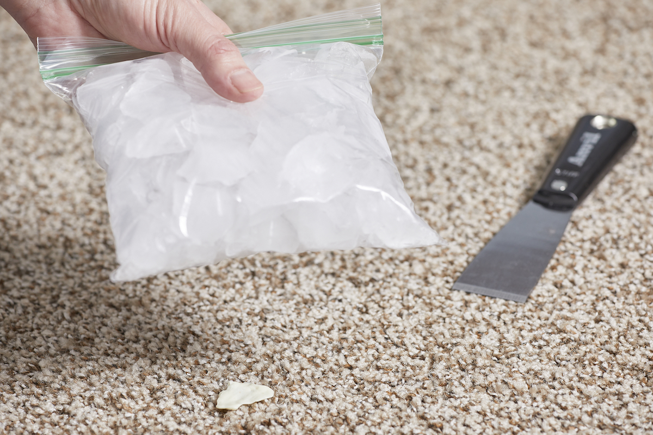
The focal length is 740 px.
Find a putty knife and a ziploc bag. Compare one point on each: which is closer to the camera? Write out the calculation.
Putty knife: pixel (547, 211), depth: about 46.4 cm
Ziploc bag: pixel (240, 148), depth: about 32.1 cm
Comparison: 32.1 < 46.4
Answer: ziploc bag
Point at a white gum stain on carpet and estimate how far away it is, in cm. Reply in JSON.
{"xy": [242, 395], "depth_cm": 36.1}
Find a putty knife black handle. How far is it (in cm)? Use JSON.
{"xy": [585, 160], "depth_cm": 48.3}
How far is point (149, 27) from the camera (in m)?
0.368
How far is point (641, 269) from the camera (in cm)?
43.0
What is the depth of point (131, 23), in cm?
37.3
